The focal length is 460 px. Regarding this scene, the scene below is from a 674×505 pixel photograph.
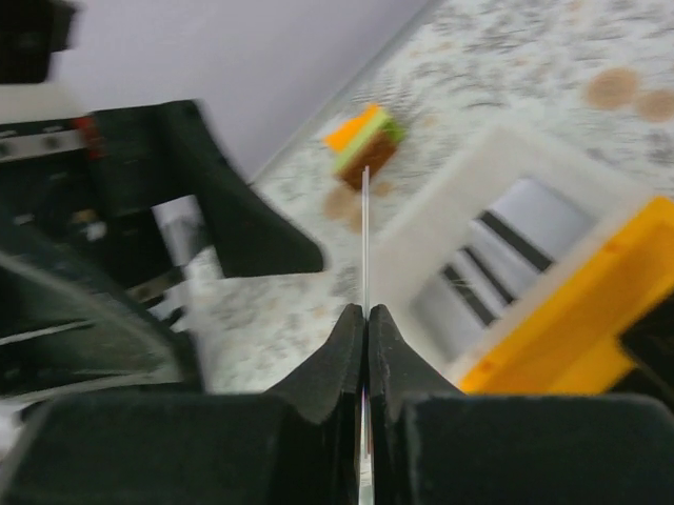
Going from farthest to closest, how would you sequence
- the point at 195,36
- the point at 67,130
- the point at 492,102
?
the point at 195,36 → the point at 492,102 → the point at 67,130

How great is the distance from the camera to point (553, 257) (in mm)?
297

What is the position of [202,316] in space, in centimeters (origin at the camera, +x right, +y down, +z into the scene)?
(-15.8, 7.6, 55.2)

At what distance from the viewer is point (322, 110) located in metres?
0.594

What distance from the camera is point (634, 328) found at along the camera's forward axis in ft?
0.815

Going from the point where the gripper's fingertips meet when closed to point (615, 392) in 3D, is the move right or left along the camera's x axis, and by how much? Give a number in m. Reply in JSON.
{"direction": "right", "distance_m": 0.156}

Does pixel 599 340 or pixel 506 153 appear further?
pixel 506 153

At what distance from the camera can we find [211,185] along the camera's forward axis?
0.781 feet

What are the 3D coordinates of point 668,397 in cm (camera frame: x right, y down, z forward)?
(18.1, 7.9, 23.4)

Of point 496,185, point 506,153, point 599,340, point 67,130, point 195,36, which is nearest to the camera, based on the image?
point 67,130

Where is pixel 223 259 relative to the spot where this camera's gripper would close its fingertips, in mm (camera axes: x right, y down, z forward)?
(-71, -16, 105)

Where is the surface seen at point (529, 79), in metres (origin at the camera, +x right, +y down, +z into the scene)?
(0.170, -0.153, 0.392)

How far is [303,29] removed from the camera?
575 millimetres

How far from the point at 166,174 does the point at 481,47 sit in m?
0.345

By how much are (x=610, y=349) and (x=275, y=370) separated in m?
0.293

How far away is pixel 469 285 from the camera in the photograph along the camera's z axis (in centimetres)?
33.7

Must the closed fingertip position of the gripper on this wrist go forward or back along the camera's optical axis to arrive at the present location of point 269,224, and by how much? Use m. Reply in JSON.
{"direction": "forward", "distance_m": 0.081}

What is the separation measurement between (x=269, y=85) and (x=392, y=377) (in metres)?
0.585

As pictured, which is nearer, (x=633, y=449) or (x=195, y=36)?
(x=633, y=449)

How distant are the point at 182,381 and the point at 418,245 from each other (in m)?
0.220

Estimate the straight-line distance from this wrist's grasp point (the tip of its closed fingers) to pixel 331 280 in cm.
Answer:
29.7

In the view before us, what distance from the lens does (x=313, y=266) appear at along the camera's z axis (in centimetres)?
22.6

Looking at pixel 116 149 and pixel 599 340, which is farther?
pixel 599 340

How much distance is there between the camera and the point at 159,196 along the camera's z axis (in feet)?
0.794

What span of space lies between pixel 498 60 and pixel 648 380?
12.31 inches

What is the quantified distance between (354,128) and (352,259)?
13.5 cm

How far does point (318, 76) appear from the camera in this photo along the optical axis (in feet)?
2.037
